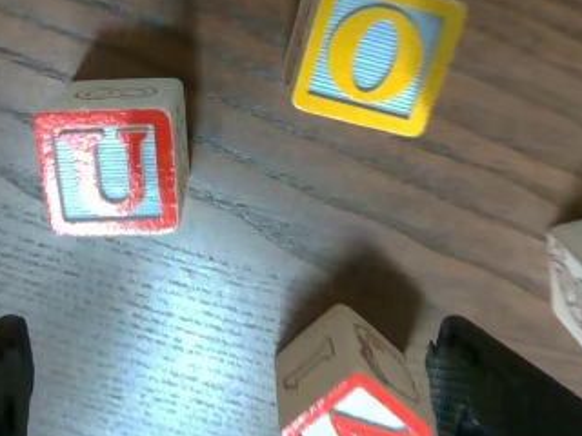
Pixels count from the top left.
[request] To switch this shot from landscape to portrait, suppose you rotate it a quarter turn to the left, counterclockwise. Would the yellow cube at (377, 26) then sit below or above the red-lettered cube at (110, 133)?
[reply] above
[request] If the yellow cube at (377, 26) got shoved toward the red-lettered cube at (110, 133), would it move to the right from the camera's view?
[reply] no
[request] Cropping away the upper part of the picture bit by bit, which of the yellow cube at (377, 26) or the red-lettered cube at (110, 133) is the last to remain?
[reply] the red-lettered cube
